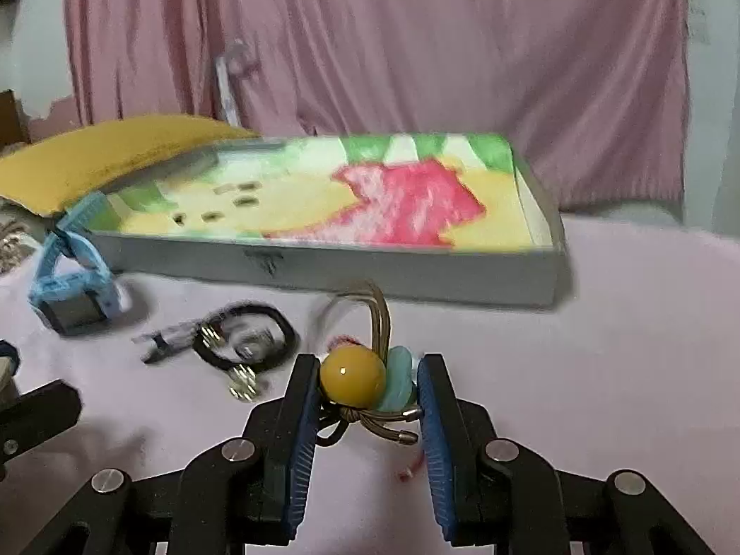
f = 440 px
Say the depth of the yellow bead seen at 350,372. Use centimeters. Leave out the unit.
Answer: 11
